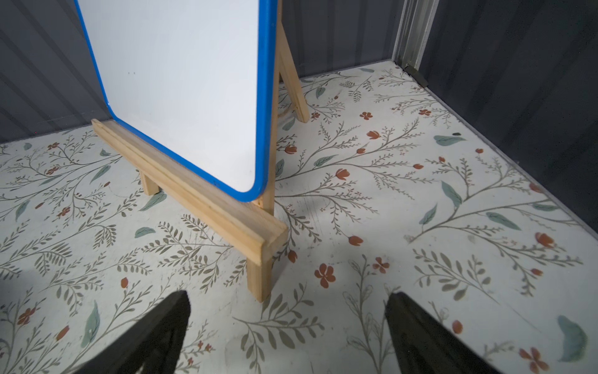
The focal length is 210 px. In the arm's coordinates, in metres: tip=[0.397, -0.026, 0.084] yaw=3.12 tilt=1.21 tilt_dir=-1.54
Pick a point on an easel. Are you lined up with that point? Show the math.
Easel: pixel (259, 240)
Where the gripper would land if it went straight down: (304, 336)
Offset right in the picture ≈ -0.013 m
Offset up in the picture ≈ 0.022 m
Picture right, in the arm's axes = (cos(yaw), sin(yaw)) = (cos(3.12), sin(3.12)) = (-1.000, 0.022)
Picture up, in the arm's axes = (-sin(yaw), cos(yaw)) = (-0.022, -1.000)
Move = offset right × picture right + offset up × picture up = -0.013 × (-1.000, 0.022) + 0.022 × (-0.022, -1.000) = (0.013, -0.022) m
Goal = tip + move = (0.397, -0.026) + (0.013, -0.022) = (0.410, -0.048) m
Length of the move = √(0.013² + (-0.022)²) = 0.026 m
Lined up (within 0.02 m)? 0.026 ≥ 0.02, so no
